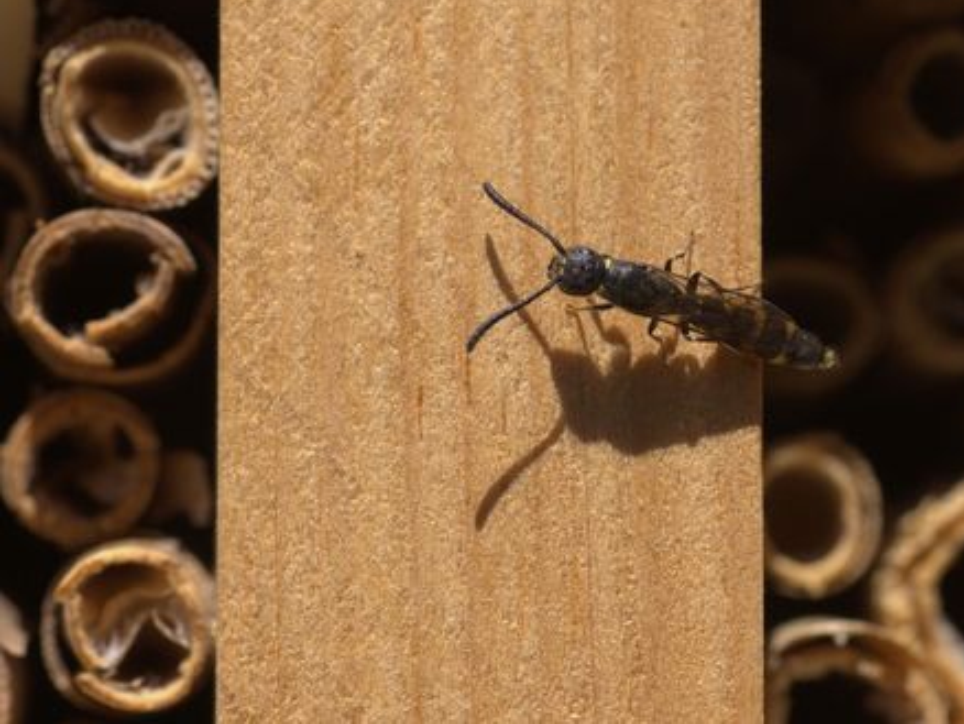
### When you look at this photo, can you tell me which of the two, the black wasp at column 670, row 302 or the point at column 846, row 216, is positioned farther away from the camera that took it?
The point at column 846, row 216.

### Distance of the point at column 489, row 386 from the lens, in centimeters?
8.3 cm.

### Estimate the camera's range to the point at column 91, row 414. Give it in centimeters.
9.4 cm.

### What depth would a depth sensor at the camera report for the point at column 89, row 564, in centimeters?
9.1 cm.

